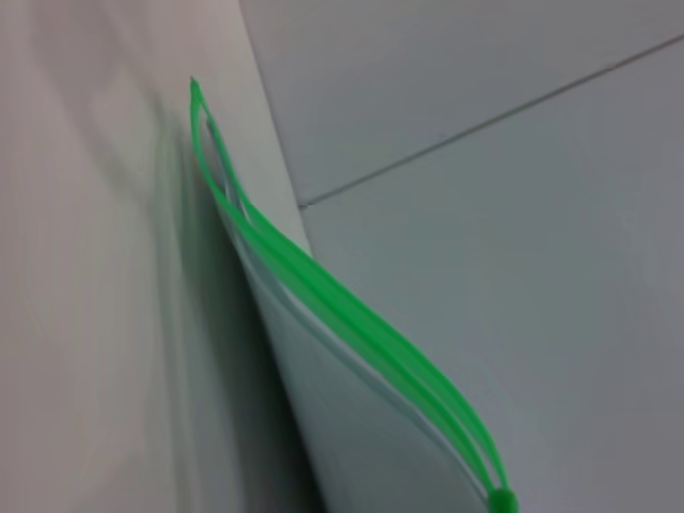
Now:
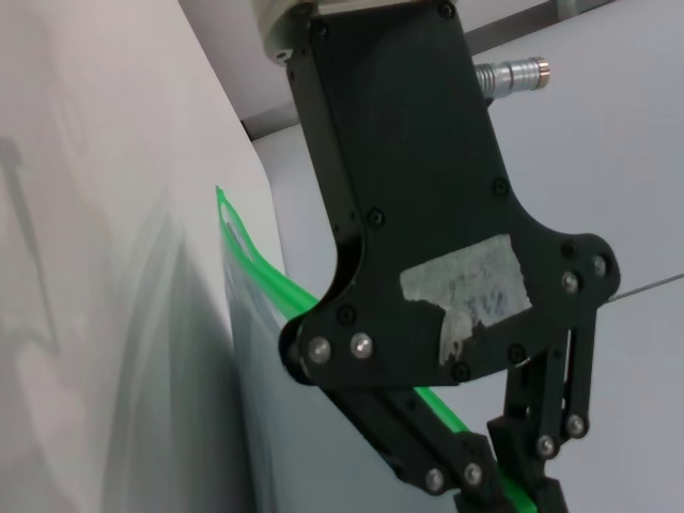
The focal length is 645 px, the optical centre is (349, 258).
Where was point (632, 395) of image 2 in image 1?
[616, 168]
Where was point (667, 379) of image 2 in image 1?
[651, 149]
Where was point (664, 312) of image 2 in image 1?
[649, 84]
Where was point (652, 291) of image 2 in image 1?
[638, 63]
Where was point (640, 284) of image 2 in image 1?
[627, 58]
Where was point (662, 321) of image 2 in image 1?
[647, 92]
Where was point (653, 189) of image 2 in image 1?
out of view
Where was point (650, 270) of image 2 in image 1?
[636, 43]
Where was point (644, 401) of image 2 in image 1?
[629, 171]
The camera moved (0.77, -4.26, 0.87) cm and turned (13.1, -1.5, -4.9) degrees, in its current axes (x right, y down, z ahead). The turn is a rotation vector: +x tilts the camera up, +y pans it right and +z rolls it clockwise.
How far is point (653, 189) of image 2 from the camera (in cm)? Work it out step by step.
Same point in image 1: out of view, so can't triangulate
Estimated depth ≈ 61.6 cm
